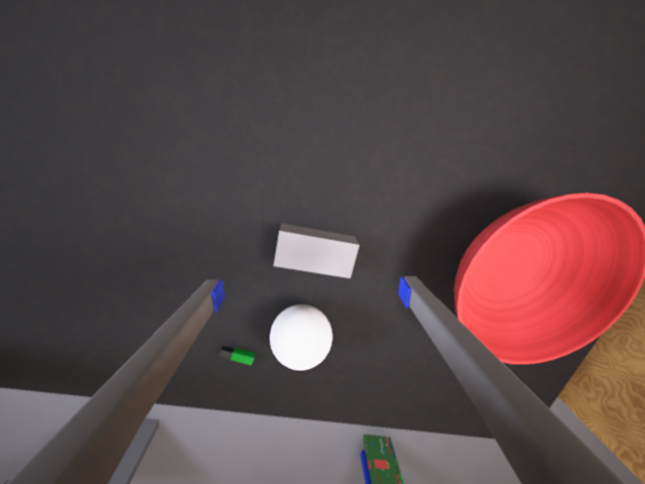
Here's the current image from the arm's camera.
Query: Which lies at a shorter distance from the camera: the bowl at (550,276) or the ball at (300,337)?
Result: ball
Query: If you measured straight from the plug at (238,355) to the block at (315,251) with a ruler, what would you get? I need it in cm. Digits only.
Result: 14.3
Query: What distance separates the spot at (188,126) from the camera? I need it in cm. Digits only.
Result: 21.0
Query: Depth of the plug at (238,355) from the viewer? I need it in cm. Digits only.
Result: 27.8
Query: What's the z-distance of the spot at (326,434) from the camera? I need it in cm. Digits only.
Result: 172.0
